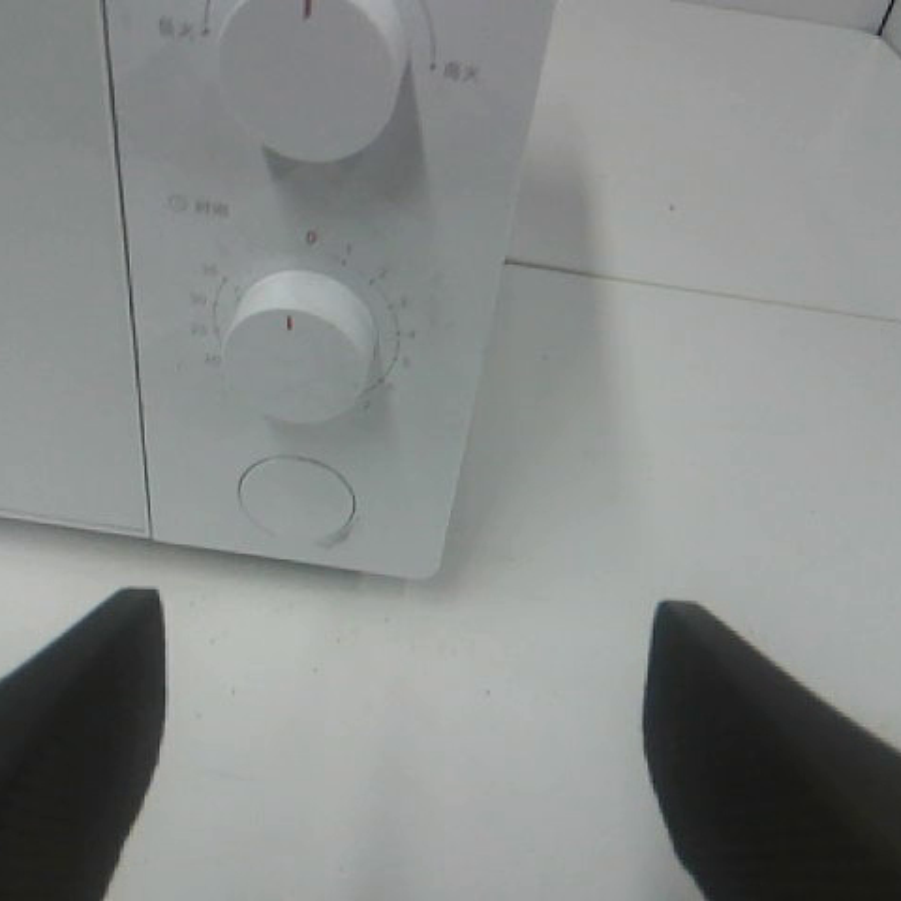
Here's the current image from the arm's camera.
1. Determine the displacement, expressed in the gripper frame, that brings the fingertips to the round button near x=312, y=70. Measure in meters.
Go 0.02 meters to the left, 0.07 meters up and 0.10 meters forward.
